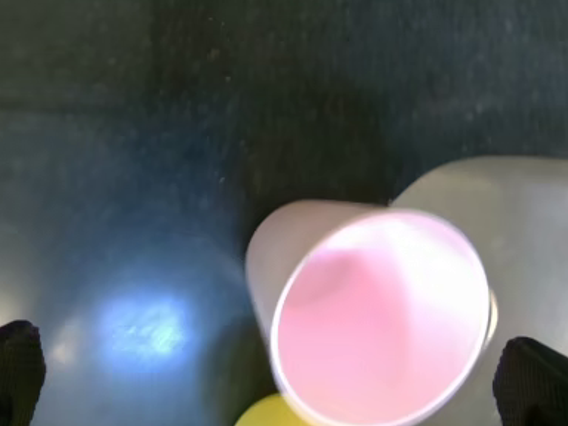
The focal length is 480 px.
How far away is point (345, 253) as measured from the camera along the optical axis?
22.6 centimetres

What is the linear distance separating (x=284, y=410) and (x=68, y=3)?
0.647 ft

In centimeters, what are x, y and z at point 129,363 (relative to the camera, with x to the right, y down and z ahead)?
(-7.1, 6.8, 21.2)

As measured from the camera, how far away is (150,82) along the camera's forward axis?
0.640 feet

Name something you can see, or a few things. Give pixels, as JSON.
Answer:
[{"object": "pink cup", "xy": [382, 321]}]

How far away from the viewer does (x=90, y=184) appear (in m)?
0.194

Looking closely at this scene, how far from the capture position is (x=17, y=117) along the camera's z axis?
0.589 feet

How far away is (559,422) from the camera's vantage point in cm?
8.1

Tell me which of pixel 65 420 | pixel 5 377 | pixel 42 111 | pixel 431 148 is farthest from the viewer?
pixel 431 148

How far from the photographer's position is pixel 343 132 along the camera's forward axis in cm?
23.0

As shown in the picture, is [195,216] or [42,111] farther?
[195,216]

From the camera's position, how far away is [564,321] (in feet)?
0.985

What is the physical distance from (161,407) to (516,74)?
0.245m

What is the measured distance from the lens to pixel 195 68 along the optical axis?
201 mm

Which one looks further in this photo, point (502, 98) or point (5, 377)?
point (502, 98)

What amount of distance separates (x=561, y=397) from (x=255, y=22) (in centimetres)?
17.8

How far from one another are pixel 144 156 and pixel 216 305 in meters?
0.076

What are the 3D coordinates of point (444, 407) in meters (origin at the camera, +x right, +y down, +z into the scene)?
(0.093, 0.113, 0.285)
